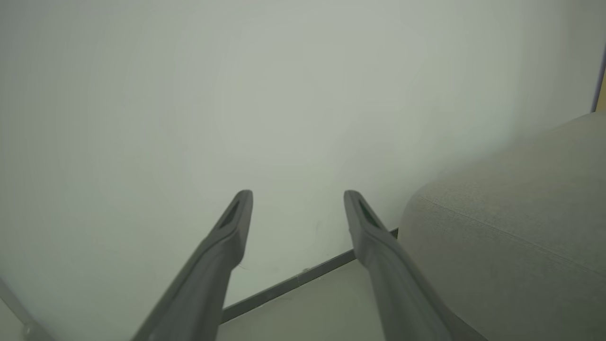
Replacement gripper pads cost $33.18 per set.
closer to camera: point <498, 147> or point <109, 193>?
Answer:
Point <109, 193>.
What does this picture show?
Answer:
It shows a robot gripper's two fingers in front of a bare pale wall, with a large grey upholstered-looking object to the right.
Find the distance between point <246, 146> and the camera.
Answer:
60.3 cm.
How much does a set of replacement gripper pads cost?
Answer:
A set costs $33.18.
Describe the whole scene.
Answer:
Two grey gripper fingers reach up from the bottom of the view toward a plain, pale wall. A dark baseboard runs at a slant along the bottom of the wall, with a light floor below it. On the right is a large, rounded grey object that looks covered in fabric, like part of a sofa.
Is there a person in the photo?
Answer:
No, there isn't.
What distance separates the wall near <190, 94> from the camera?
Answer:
52.5 cm.
